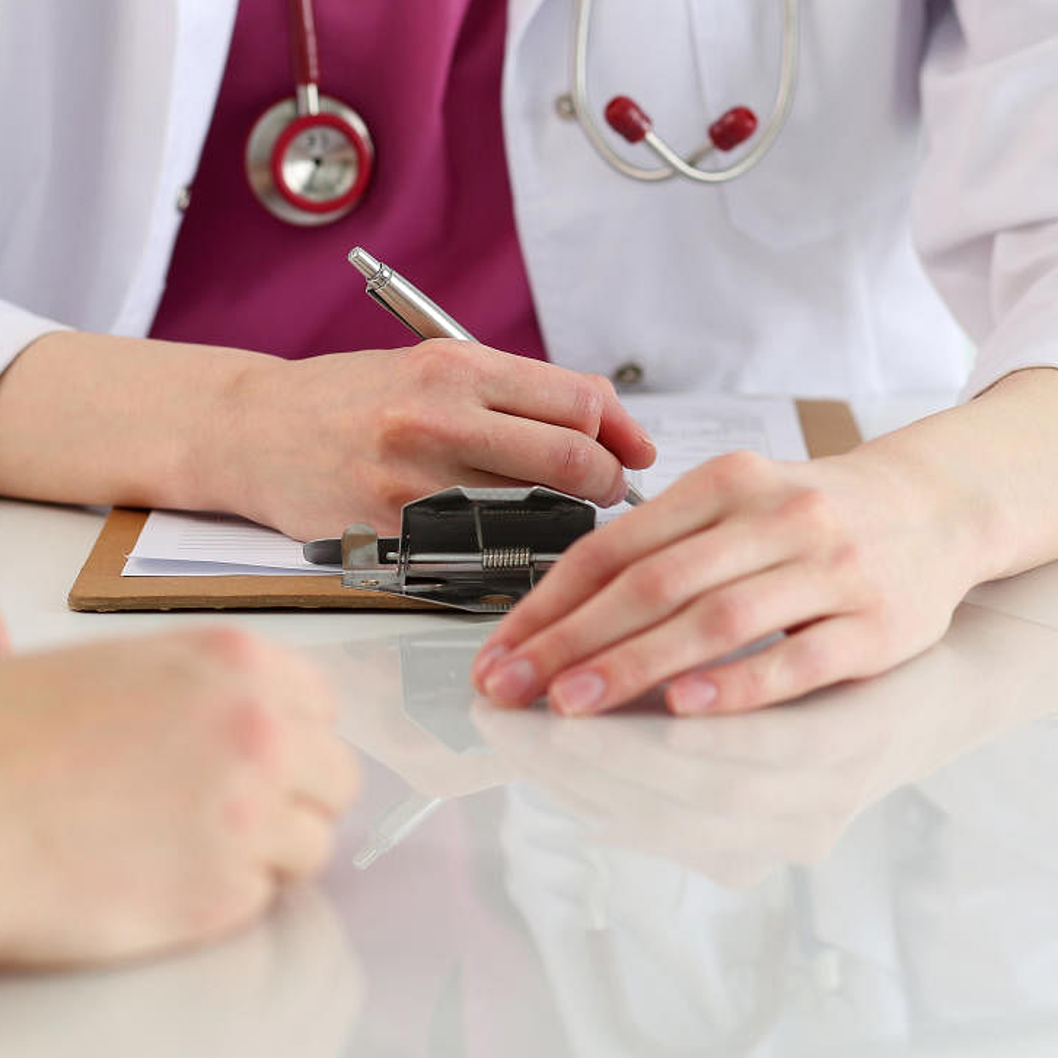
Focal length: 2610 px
The distance from the camera to the clipboard clip is 823 millimeters.
The estimate for the length of the clipboard clip is 89 millimeters.
The silver pen at [420, 314] measures 11 millimeters across.
